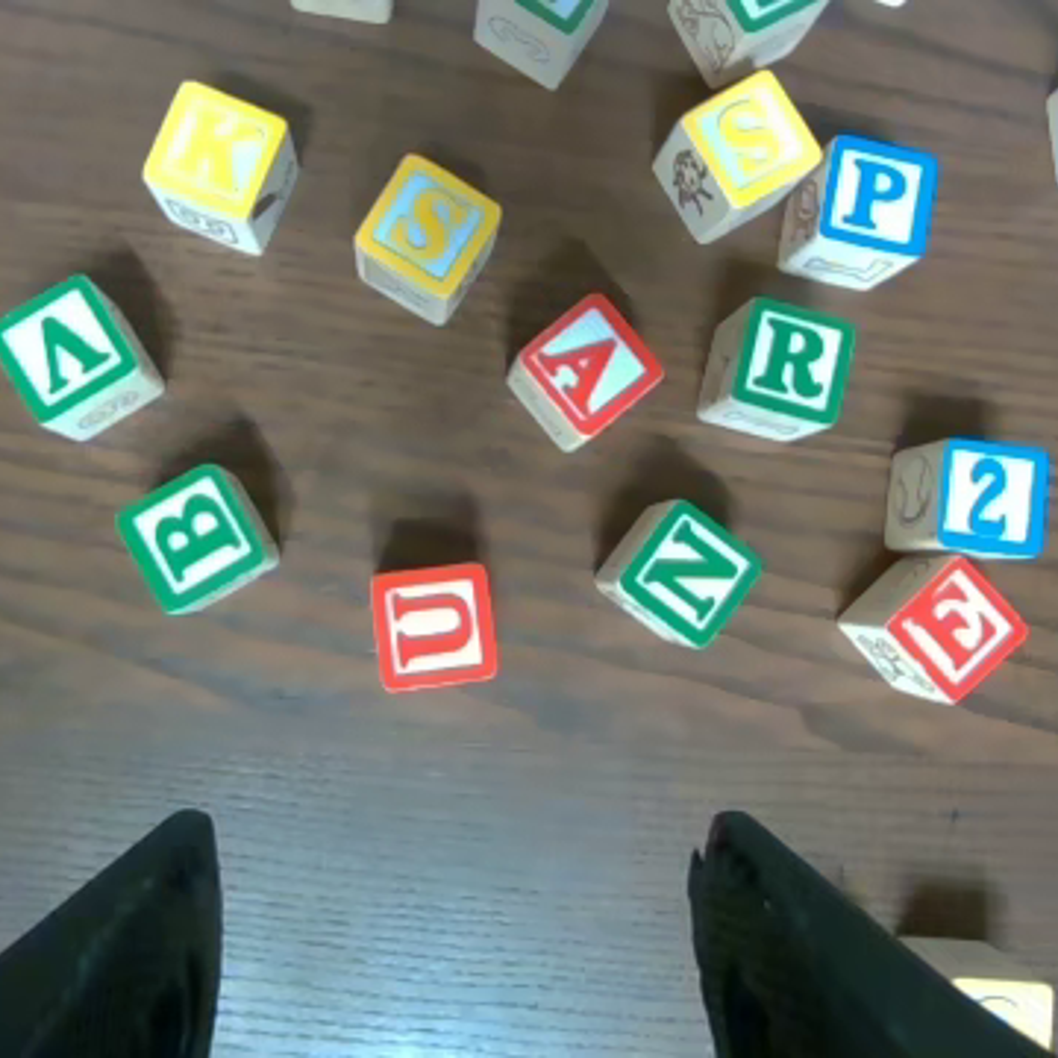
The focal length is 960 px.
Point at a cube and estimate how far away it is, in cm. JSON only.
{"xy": [586, 371], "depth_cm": 25.3}
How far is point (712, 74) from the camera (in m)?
0.285
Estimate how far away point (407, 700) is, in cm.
27.6
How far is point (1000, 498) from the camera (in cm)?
25.8
